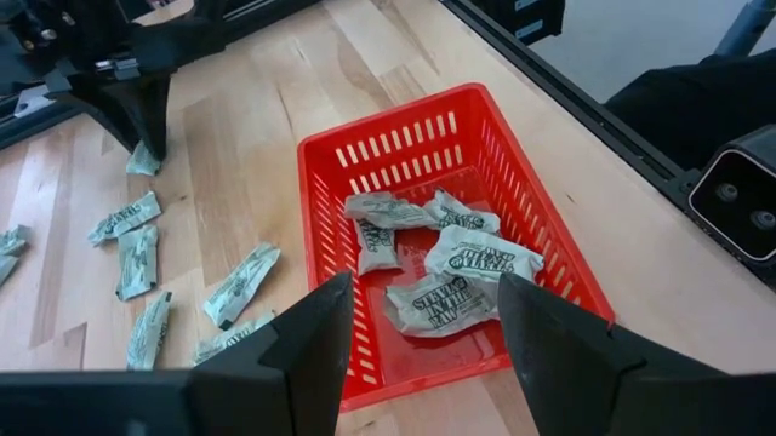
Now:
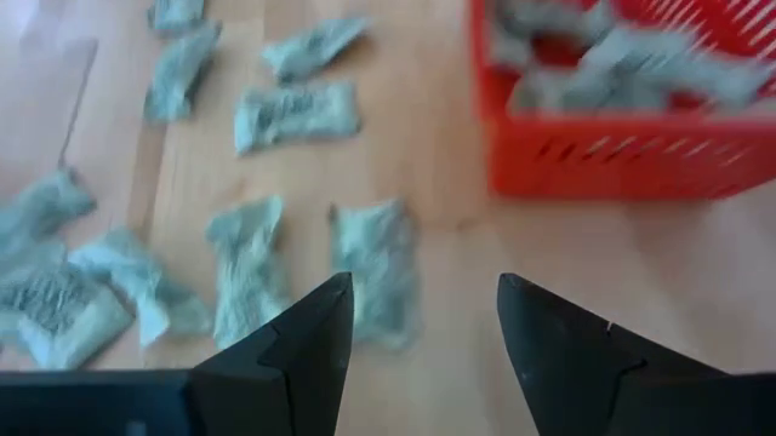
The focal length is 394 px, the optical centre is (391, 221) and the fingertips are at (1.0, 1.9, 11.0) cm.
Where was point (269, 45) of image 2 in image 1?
[207, 298]
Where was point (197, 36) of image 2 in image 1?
[156, 300]
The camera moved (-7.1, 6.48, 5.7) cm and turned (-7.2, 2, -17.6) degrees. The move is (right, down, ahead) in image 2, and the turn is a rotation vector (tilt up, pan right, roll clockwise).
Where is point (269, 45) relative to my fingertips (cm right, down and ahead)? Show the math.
In image 1: (207, 298)
Lens distortion: small
Without the rotation = (207, 298) rotated by (7.2, -2, 17.6) degrees = (184, 188)
Shift in y = 188 - 45 = 143 px
Pixels from centre = 188 - 221 = -33 px
Depth = (focal length * move down - pixels from centre * move ahead) / shift = (394 * 6.48 - (-33) * 5.7) / 143 = (2553.12 - (-188.1)) / 143 = 2741.22 / 143 = 19.2 cm
Right of the camera = (x - centre x) * depth / focal length = (269 - 391) * 19.2 / 394 = -5.9 cm
Down from the camera = (y - centre y) * depth / focal length = (45 - 221) * 19.2 / 394 = -8.6 cm
From the fingertips = (right, down, depth) - fingertips = (-5.9, -8.6, 19.2) - (1.0, 1.9, 11.0) = (-6.9, -10.5, 8.2) cm
Between the fingers? no
